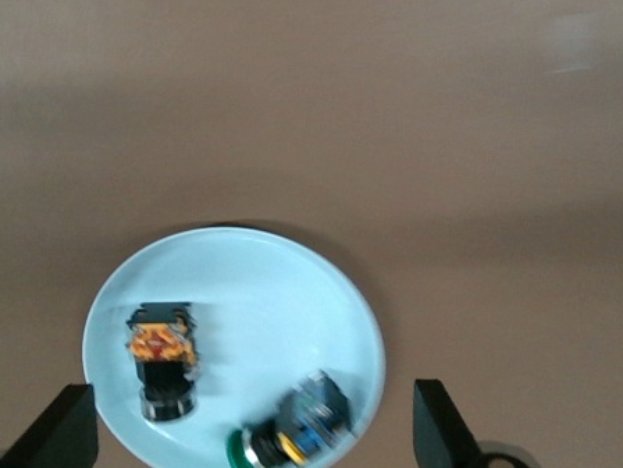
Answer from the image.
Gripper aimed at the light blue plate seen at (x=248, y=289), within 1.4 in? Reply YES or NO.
YES

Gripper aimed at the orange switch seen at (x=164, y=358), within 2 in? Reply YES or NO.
NO

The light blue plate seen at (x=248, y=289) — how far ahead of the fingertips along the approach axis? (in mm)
It's 168 mm.

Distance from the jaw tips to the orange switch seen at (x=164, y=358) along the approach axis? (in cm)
14.7 cm more.

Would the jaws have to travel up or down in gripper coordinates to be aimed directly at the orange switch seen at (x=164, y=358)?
Move down.

